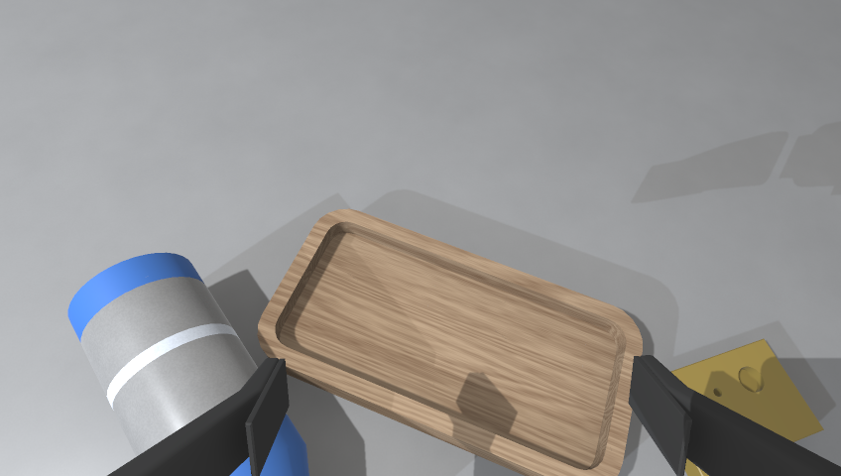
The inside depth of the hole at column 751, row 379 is 0.2 inches.
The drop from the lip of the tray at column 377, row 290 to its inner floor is 0.5 inches.
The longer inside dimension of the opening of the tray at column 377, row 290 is 6.3 inches.
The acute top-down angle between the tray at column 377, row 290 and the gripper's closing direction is 22 deg.
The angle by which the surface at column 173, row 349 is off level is 13 deg.
